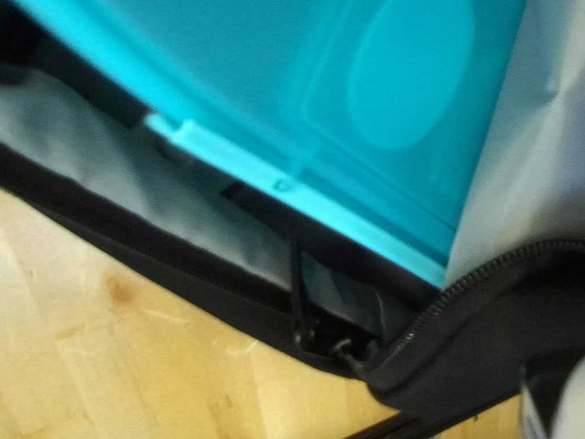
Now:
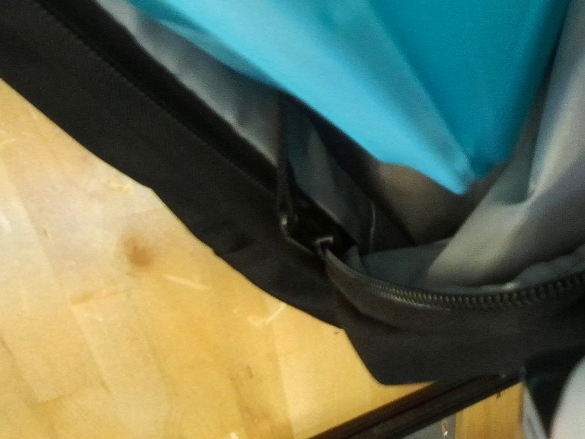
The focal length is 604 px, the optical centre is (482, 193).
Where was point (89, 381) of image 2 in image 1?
[72, 413]
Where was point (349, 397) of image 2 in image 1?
[327, 423]
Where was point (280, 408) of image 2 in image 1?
[259, 436]
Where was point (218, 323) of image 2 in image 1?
[197, 354]
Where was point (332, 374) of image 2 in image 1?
[310, 401]
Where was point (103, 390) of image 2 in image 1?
[86, 421]
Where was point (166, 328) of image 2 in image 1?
[147, 360]
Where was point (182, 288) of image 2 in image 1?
[162, 322]
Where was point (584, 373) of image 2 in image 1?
on the gripper
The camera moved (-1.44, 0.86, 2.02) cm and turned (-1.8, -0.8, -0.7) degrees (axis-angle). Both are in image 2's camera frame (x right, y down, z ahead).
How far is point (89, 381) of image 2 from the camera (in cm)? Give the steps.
Match in image 1: (72, 413)
Lens distortion: small
Without the rotation = (72, 413) rotated by (1.8, 0.8, 0.7) degrees = (86, 385)
Shift in y = 385 - 381 = 4 px, too small to triangulate
Depth: about 30.7 cm
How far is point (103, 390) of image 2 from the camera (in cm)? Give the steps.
Match in image 1: (86, 421)
Lens distortion: small
Without the rotation = (86, 421) rotated by (1.8, 0.8, 0.7) degrees = (100, 393)
Shift in x = 100 - 103 = -3 px, too small to triangulate
Depth: about 31.4 cm
